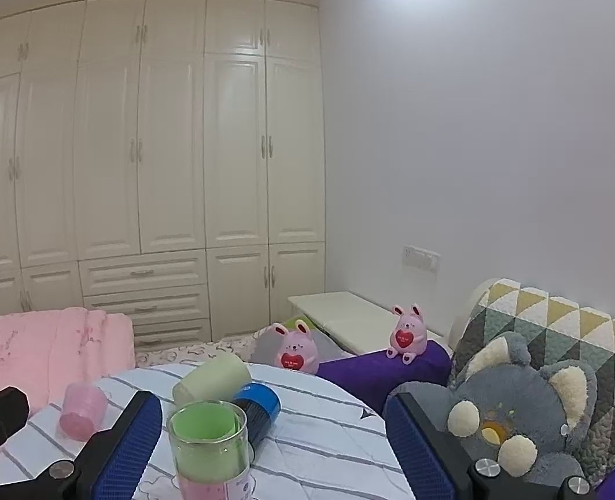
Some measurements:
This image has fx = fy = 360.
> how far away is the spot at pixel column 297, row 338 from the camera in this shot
0.86 m
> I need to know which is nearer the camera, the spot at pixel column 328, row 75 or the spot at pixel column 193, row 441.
the spot at pixel column 193, row 441
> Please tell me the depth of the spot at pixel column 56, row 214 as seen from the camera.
1.71 m
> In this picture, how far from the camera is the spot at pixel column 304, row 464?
0.37 m
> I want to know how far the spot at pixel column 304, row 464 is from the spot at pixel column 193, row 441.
0.20 m
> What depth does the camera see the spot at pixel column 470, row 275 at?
1.27 m
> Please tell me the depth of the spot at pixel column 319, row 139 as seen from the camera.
2.32 m
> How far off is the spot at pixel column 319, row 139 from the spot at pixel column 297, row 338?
1.76 m
